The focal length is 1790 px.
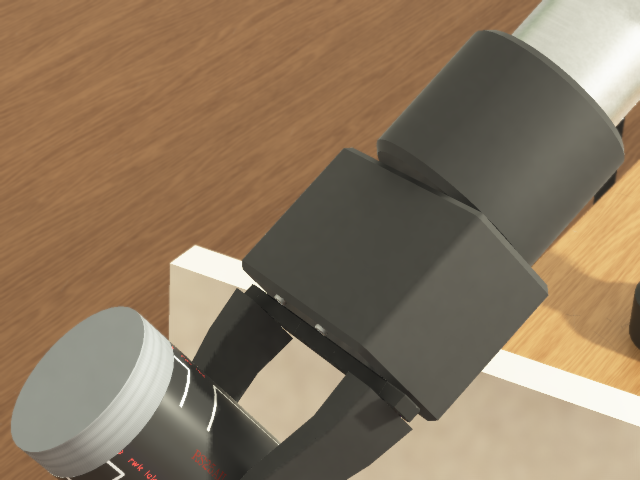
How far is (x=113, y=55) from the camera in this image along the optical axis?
10.690 ft

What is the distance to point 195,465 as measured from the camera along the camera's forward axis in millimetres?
592

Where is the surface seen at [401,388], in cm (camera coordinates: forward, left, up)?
(59.4, -2.7, -4.9)

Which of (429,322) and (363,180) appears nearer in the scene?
(429,322)

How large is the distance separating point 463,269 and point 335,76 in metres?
2.657

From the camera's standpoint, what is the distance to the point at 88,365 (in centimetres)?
59.7

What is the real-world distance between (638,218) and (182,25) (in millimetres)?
2217

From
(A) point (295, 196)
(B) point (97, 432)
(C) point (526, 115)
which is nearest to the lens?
(B) point (97, 432)

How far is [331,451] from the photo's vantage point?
588 millimetres

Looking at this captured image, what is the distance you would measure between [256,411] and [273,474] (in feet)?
0.695

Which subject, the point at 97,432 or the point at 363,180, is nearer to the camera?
the point at 97,432

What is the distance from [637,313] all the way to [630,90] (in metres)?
0.493

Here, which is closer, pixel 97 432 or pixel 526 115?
pixel 97 432

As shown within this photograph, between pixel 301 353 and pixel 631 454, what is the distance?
0.151m

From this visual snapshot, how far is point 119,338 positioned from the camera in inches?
23.46

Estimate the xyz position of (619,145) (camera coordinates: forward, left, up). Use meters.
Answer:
(0.628, -0.105, 0.033)

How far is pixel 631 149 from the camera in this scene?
303.0 centimetres

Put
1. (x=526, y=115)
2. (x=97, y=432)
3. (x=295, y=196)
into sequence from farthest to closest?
(x=295, y=196)
(x=526, y=115)
(x=97, y=432)

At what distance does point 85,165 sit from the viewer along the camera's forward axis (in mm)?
2866

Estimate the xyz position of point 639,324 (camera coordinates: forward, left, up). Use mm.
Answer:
(1107, -197, -52)

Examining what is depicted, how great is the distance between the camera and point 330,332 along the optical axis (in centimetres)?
60.3

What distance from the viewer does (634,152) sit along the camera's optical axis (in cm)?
302.1

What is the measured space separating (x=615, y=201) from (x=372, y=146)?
170.0 cm
